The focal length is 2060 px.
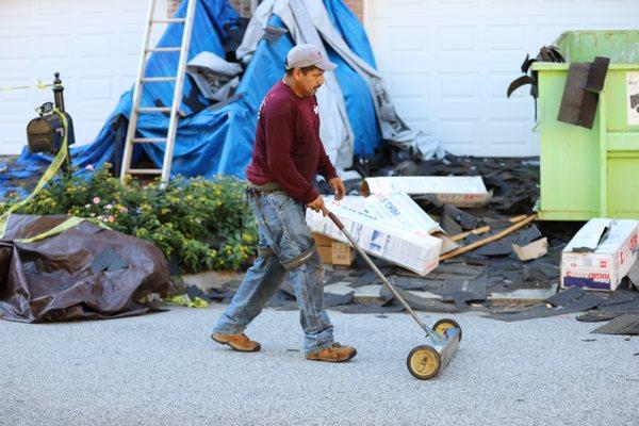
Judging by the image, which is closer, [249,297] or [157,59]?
[249,297]

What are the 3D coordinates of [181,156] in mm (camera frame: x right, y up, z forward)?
(-1594, 658, 23827)

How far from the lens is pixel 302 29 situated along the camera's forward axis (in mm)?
25199

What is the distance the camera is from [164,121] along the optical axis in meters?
24.1

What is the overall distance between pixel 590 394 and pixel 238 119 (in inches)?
510

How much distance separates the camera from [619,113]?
1815 cm

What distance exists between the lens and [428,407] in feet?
34.1

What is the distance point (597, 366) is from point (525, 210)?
30.5ft

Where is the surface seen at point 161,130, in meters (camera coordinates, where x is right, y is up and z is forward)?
(-1.85, 0.97, 24.15)

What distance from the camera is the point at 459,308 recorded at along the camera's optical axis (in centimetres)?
1577

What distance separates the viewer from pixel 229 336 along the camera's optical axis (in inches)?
507

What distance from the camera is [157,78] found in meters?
24.2

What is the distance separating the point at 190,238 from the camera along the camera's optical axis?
18213mm

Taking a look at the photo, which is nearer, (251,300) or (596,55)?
(251,300)

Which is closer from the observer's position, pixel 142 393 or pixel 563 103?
pixel 142 393

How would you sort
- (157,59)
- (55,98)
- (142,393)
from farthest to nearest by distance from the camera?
(157,59)
(55,98)
(142,393)

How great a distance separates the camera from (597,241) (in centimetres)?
1606

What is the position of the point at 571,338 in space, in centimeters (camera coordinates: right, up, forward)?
(164, -82, 1347)

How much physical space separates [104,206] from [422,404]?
792cm

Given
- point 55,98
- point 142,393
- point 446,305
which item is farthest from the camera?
point 55,98

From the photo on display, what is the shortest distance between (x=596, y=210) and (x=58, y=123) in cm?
501

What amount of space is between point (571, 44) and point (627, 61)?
0.77m

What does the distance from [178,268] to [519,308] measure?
3.13 meters
